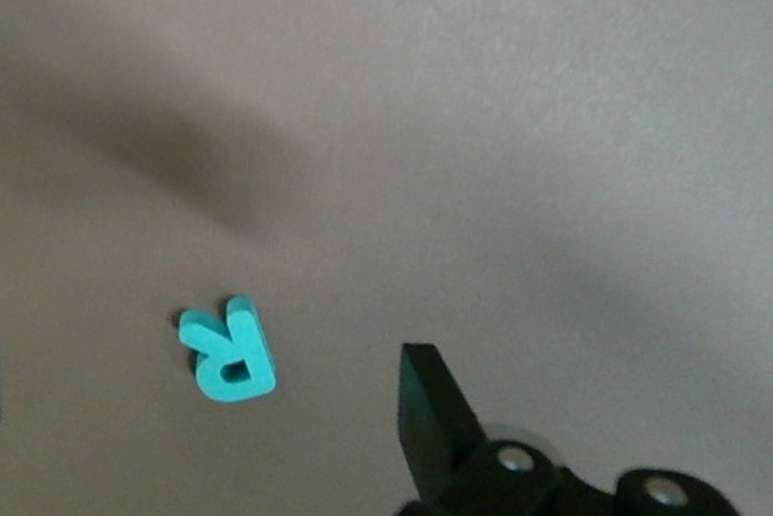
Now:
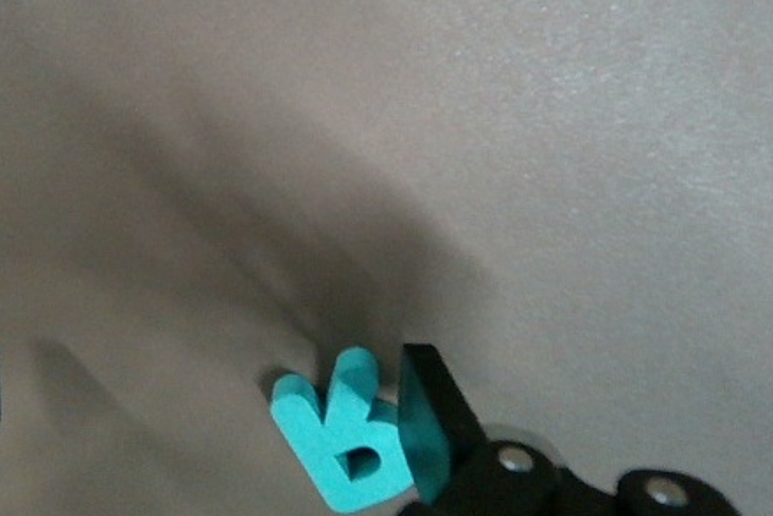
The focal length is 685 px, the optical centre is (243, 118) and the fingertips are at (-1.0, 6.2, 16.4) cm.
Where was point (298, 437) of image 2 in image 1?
[194, 354]
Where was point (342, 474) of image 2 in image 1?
[221, 378]
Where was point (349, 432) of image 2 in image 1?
[230, 350]
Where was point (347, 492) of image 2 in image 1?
[224, 389]
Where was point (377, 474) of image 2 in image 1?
[249, 379]
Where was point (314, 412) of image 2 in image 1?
[207, 335]
